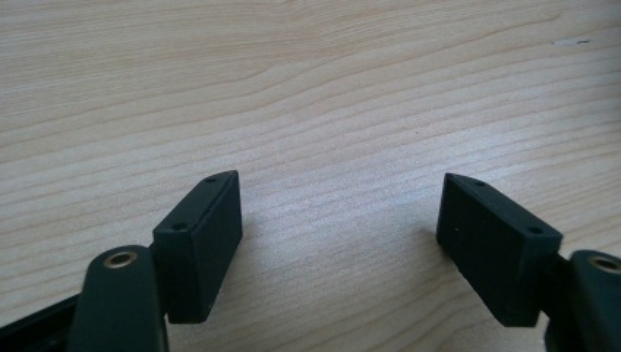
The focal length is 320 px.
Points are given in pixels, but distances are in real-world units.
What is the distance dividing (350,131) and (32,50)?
0.157 metres

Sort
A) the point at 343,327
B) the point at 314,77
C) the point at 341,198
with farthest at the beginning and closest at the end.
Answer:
the point at 314,77 > the point at 341,198 > the point at 343,327

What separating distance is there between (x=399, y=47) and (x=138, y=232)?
5.53 inches

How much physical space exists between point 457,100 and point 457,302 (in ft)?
0.283

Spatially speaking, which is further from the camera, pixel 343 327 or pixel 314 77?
pixel 314 77

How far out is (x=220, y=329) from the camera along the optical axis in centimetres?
9.5

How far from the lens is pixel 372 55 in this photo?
154mm

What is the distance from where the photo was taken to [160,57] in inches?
5.91

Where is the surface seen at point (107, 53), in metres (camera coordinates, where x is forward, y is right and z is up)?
(0.152, -0.098, 0.059)

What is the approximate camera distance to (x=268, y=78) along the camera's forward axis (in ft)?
0.475

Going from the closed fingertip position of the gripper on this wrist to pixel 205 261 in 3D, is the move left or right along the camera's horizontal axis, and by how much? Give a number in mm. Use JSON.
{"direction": "left", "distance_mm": 32}

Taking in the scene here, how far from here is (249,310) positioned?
98 millimetres

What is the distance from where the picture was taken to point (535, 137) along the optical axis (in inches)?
5.19

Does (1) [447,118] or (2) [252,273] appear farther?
(1) [447,118]

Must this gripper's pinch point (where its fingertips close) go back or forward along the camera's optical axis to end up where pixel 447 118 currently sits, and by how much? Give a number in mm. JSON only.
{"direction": "forward", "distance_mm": 23}

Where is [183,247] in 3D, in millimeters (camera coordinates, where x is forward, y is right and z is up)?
(63, -25, -14)

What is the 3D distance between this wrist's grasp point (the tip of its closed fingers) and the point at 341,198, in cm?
0.4

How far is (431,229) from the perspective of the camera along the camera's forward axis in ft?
0.368

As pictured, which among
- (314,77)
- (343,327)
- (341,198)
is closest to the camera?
(343,327)

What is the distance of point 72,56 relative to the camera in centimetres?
15.0

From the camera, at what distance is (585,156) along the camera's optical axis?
0.418ft

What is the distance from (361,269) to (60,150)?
12.4cm

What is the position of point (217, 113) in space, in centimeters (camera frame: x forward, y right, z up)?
(13.5, -4.0, 2.7)

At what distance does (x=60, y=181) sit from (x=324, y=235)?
0.329 feet

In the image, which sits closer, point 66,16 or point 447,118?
point 447,118

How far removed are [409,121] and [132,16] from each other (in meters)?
0.151

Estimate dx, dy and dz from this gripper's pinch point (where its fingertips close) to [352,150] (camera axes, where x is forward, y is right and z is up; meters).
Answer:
(0.014, 0.007, 0.018)
